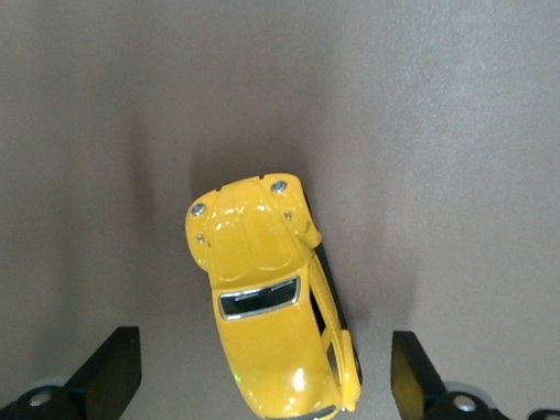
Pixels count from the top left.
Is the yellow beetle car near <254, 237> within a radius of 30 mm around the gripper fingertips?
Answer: no
